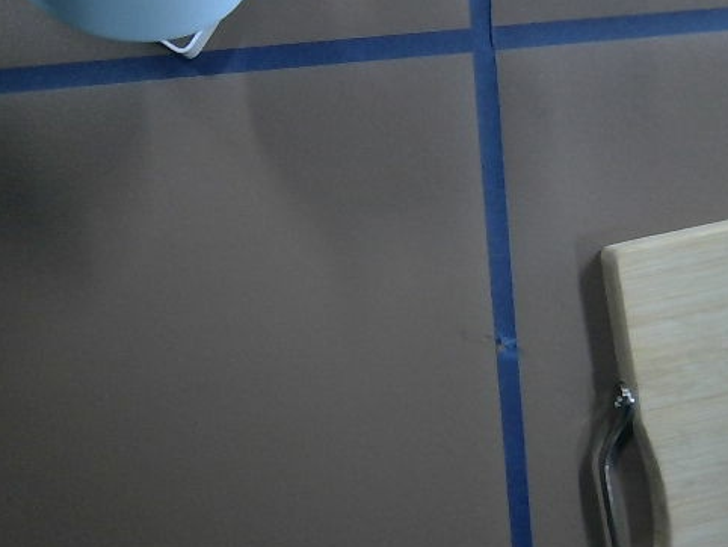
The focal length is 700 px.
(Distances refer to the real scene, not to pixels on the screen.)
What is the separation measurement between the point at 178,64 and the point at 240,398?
0.469 feet

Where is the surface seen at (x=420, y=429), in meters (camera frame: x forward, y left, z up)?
(0.312, -0.025, -0.070)

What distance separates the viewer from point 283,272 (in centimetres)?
30.2

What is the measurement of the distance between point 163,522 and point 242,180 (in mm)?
154

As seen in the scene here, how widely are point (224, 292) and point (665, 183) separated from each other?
0.20 metres

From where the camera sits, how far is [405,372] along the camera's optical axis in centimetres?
30.9

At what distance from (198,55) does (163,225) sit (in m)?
0.07

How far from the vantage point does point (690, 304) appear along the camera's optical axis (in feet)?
0.97

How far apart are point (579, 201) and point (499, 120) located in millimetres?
50

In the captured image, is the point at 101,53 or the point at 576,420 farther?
the point at 576,420

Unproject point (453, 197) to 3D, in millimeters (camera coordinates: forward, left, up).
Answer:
(302, -39, 33)

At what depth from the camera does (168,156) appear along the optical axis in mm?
295

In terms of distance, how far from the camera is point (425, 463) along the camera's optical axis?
0.31 m

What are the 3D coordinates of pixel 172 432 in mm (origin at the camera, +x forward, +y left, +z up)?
(307, 83, -69)

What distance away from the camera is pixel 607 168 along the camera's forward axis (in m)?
0.30

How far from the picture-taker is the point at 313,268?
30.3cm

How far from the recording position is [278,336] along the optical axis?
305mm

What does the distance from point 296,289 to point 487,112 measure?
0.365 feet

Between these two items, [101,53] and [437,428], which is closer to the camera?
[101,53]

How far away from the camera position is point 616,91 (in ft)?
0.99
